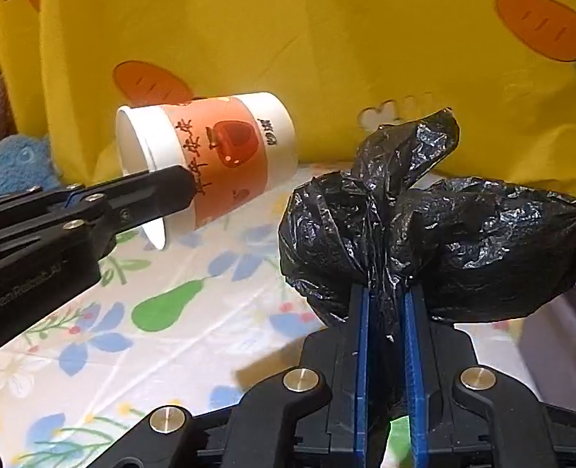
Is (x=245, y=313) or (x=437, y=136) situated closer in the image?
(x=437, y=136)

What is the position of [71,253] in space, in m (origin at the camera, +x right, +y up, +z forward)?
(-0.063, -0.007, 0.115)

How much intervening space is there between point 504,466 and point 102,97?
672 millimetres

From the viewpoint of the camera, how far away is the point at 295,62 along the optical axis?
47.5cm

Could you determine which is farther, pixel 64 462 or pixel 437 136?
pixel 64 462

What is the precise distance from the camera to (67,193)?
0.542ft

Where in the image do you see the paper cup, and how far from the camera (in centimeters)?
[219,159], 19.6 centimeters

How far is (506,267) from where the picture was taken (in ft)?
0.34

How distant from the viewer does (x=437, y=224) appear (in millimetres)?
110

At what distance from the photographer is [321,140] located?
1.803 feet

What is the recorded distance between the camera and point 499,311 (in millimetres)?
113

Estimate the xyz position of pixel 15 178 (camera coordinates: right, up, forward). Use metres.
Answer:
(-0.433, 0.072, 0.585)

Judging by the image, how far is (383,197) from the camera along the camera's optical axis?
0.13 m

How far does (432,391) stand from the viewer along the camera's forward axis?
7.5 cm

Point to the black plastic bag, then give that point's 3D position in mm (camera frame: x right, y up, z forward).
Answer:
(459, 244), at (45, -3, 110)

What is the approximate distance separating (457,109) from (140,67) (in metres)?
0.47

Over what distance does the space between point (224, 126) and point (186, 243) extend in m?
0.35

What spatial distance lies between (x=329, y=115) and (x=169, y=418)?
47.3cm

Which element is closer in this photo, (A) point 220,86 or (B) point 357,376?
(B) point 357,376
